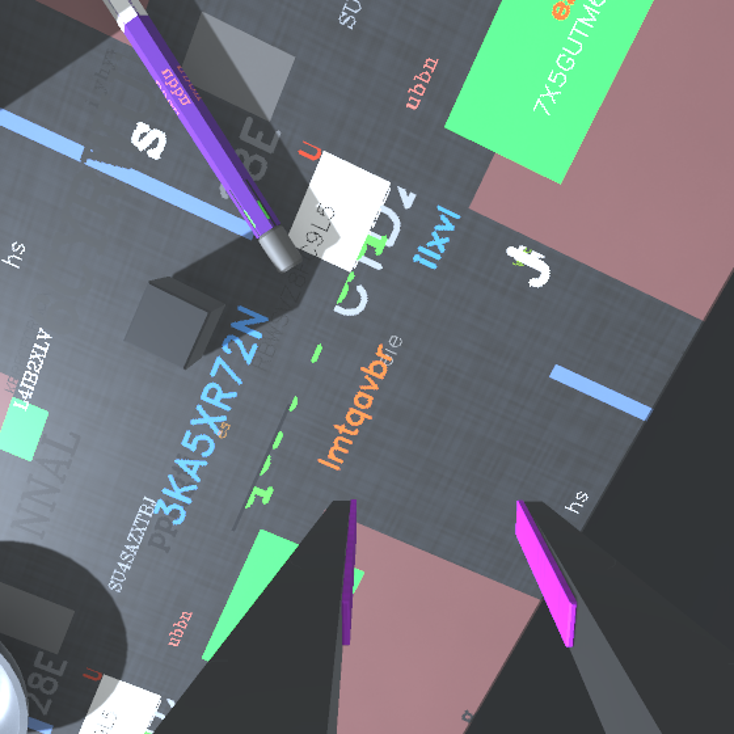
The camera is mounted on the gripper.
How far is the pencil located at x=205, y=131 away from the cube located at x=173, y=321? Use a full sentence. The 3D distance between the pencil located at x=205, y=131 and the cube located at x=173, y=321 comes to 6.2 centimeters.
Along the viewing direction, how far away is the pencil located at x=205, y=131? Use a full sentence. The distance between the lens and the pencil located at x=205, y=131 is 19.9 centimeters.
What depth would a depth sensor at the camera report for the cube located at x=173, y=321? Use a full sentence. The estimated depth of the cube located at x=173, y=321 from the camera is 20.0 centimeters.
Could you estimate how far pixel x=641, y=163 is from the camera? Use a full sentence. Measured from the camera, pixel x=641, y=163 is 21.0 centimeters away.
Which is closer to where the photo was taken from, pixel x=557, y=330 or pixel x=712, y=396? Use a full sentence. Comparing how far pixel x=557, y=330 and pixel x=712, y=396 are from the camera, the nearer is pixel x=557, y=330.
